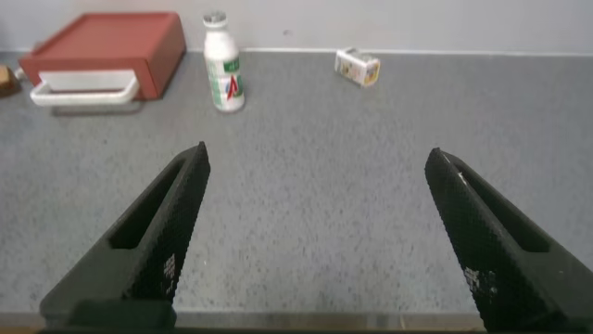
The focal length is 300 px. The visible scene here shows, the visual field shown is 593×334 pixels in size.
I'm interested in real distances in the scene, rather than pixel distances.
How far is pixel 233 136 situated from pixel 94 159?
0.194 m

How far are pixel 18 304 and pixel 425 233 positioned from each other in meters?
0.407

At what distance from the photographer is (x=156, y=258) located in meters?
0.071

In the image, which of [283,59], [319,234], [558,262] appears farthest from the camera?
[283,59]

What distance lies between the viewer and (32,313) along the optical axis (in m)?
0.269

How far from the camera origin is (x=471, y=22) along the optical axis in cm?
62.4

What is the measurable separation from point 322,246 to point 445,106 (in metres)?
0.352

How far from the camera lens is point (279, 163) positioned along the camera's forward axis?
1.343 ft

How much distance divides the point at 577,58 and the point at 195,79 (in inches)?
31.77

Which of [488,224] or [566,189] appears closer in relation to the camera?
[488,224]

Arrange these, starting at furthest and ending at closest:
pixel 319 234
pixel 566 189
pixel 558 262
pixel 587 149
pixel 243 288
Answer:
pixel 587 149, pixel 566 189, pixel 319 234, pixel 243 288, pixel 558 262

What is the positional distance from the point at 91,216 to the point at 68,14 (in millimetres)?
521

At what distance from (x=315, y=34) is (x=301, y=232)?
1.569 feet

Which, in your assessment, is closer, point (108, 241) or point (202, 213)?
point (108, 241)

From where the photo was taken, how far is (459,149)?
1.410ft

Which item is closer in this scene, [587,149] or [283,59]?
[587,149]

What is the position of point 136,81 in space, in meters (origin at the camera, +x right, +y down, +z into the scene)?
(-0.254, -0.144, 0.482)

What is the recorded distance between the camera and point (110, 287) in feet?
0.197

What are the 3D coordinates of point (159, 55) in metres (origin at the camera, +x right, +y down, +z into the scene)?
(-0.232, -0.198, 0.516)

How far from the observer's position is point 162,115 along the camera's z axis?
49.0 cm

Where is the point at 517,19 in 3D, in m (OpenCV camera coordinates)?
(0.463, -0.313, 0.617)

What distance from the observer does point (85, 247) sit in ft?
1.041

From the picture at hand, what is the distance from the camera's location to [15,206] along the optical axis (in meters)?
0.358
